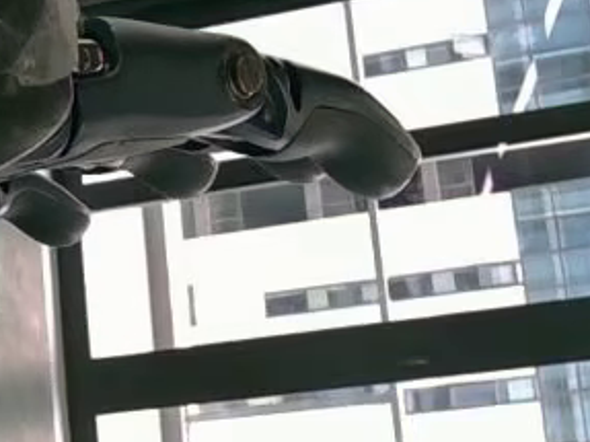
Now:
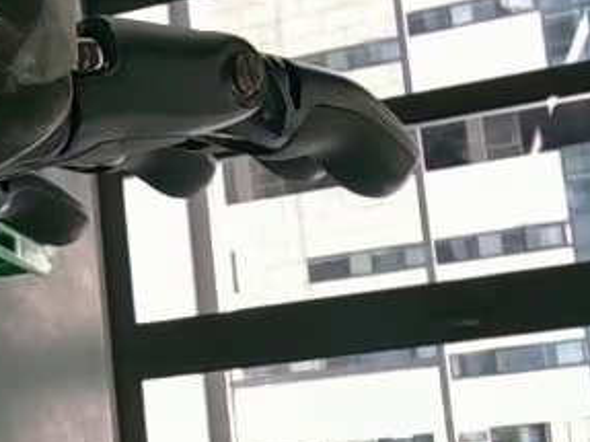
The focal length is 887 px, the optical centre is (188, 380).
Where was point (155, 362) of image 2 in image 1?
[109, 398]
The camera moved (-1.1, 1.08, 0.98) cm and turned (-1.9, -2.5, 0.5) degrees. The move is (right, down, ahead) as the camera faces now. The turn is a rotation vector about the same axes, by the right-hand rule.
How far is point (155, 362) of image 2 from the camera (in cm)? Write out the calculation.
Same point in image 1: (109, 398)
Lens distortion: small
Without the rotation = (109, 398) rotated by (1.9, 2.5, -0.5) degrees = (148, 369)
Disparity in x = 148 - 155 = -7 px, too small to triangulate
Estimated depth ≈ 196.8 cm
